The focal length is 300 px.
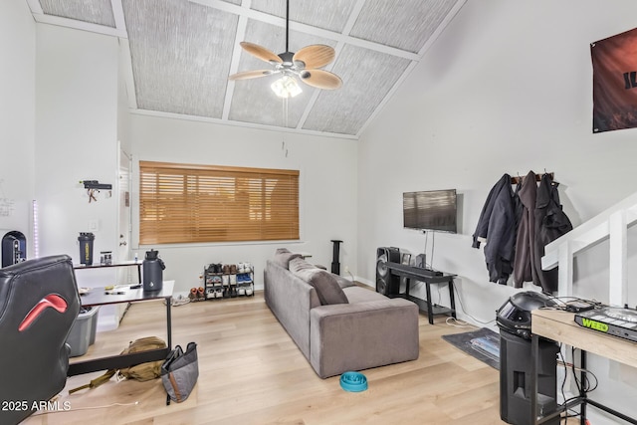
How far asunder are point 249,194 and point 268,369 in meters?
3.16

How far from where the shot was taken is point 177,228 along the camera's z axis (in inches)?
183

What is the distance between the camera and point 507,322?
186 centimetres

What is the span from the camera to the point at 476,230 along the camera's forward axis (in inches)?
124

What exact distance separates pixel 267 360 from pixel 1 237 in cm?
243

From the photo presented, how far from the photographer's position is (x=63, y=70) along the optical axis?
312 cm

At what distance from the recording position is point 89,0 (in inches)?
115

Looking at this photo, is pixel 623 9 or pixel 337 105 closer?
pixel 623 9

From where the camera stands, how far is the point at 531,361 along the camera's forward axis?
1.68 meters

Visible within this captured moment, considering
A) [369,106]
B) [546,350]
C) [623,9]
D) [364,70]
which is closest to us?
[546,350]

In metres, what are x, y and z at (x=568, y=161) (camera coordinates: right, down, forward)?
(2.12, -0.43, 2.54)

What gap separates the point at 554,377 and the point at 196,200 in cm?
466

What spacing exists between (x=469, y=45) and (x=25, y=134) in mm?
4724

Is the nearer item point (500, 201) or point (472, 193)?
point (500, 201)

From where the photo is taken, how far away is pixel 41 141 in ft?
10.0

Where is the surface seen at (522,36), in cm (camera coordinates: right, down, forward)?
(198, -171, 291)

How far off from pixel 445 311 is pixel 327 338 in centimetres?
198

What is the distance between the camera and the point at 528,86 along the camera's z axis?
113 inches

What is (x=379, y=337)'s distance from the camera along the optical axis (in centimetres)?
251

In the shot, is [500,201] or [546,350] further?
[500,201]

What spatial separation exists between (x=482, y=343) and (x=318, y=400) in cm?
182

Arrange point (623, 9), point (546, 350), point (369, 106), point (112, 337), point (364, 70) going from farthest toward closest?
point (369, 106) → point (364, 70) → point (112, 337) → point (623, 9) → point (546, 350)

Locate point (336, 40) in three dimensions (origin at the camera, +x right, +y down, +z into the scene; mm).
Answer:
(228, -2131, 3707)
